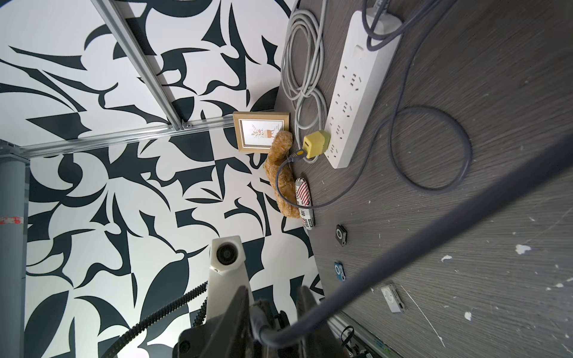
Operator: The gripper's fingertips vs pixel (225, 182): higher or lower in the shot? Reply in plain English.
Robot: The gripper's fingertips are lower in the shot.
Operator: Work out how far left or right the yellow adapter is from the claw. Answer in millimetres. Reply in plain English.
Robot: The off-center distance of the yellow adapter from the gripper centerline is 71 mm to the right.
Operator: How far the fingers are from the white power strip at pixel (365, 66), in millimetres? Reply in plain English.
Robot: From the end effector fingertips to the white power strip it is 285 mm.
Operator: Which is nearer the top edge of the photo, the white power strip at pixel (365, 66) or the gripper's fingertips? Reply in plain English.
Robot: The white power strip at pixel (365, 66) is closer to the top edge than the gripper's fingertips.
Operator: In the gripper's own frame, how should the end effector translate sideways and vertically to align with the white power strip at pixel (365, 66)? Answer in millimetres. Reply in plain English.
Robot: The in-plane displacement from the gripper axis to the white power strip at pixel (365, 66) amounts to 117 mm to the right and 96 mm up.
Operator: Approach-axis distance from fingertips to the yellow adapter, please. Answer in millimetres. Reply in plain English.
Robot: The forward offset of the yellow adapter from the gripper's fingertips along the gripper's axis is 306 mm.
